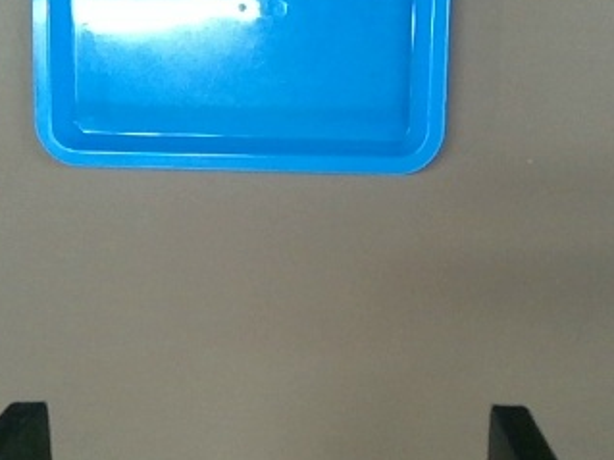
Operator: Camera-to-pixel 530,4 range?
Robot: 59.4 centimetres
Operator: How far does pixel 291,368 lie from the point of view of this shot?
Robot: 67.0 centimetres
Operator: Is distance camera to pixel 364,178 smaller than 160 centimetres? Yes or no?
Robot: yes
